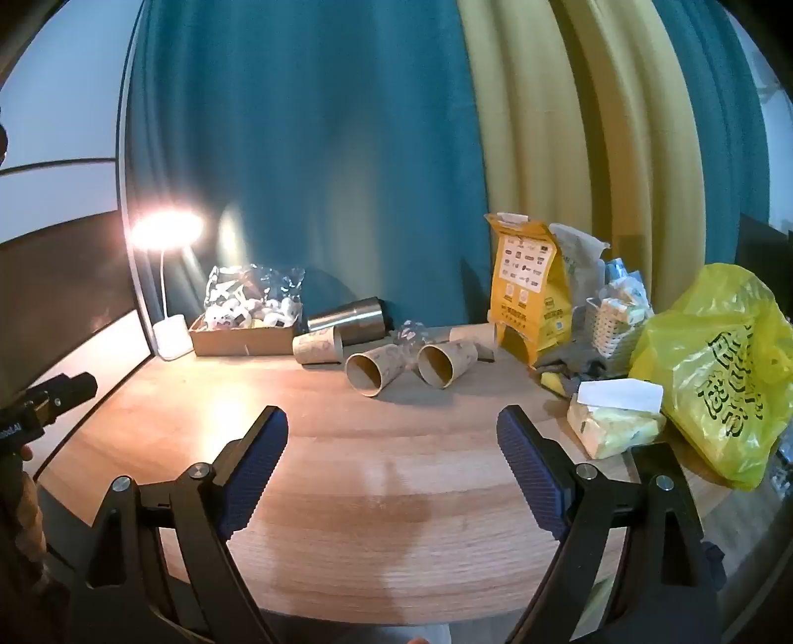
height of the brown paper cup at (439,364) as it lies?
6.9 cm

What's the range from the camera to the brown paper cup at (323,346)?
53.7 cm

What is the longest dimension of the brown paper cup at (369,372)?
9.8 cm

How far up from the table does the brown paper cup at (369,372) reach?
6.6 cm

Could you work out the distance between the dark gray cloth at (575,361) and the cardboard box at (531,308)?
12.1 cm

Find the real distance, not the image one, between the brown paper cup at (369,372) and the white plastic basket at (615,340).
41.6 cm

